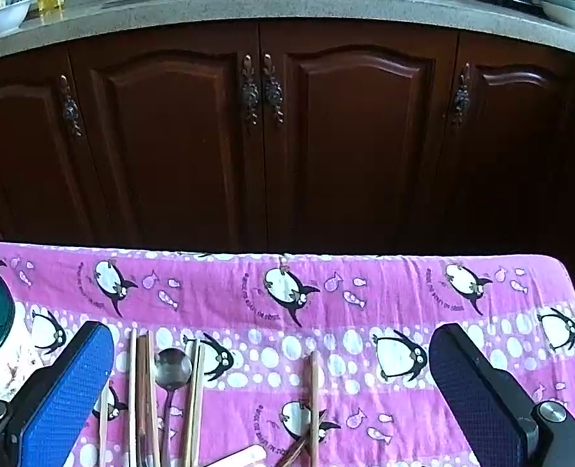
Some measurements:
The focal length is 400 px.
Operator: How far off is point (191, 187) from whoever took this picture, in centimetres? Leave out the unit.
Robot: 87.3
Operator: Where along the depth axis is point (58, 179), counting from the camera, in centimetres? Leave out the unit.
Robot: 84.2
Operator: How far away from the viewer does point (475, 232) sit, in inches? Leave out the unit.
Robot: 38.3
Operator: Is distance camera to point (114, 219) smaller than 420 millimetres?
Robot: No
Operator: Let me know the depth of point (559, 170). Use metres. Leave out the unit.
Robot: 0.851
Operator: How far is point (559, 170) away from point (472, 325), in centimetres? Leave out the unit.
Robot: 75.4
